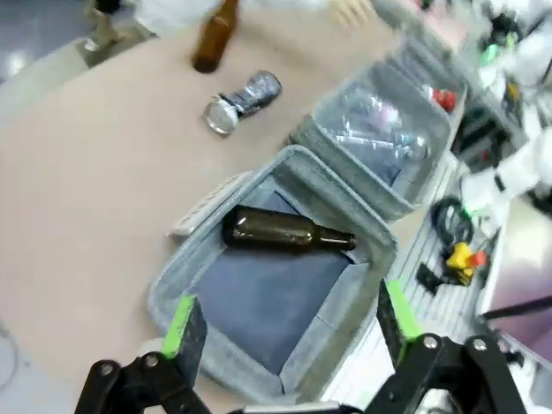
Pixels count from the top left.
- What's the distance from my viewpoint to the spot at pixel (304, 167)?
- ~17.5 inches
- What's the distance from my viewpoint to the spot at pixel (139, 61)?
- ~18.7 inches
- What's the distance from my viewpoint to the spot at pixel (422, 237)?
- ~30.3 inches
